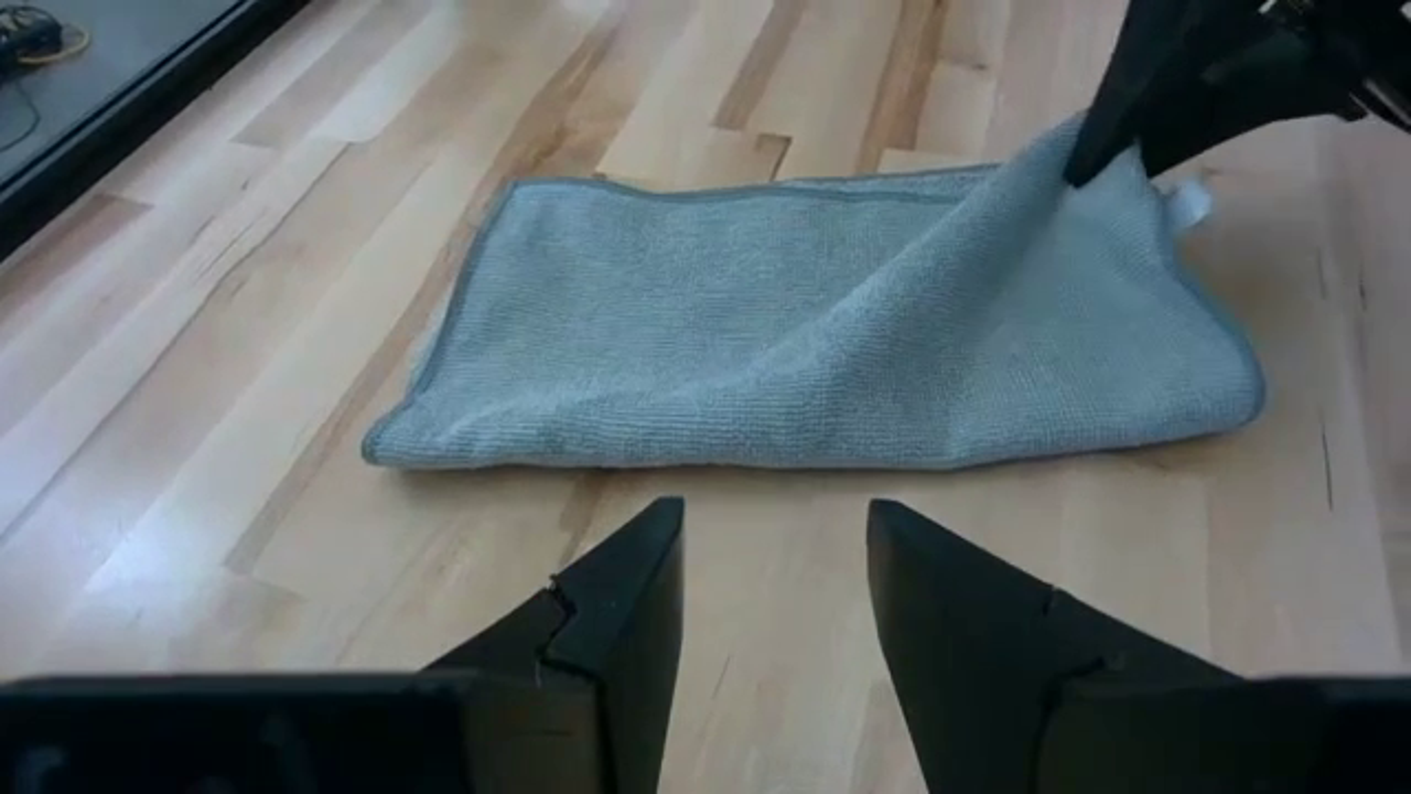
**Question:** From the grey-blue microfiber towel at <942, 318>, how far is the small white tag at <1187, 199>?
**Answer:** around 118 millimeters

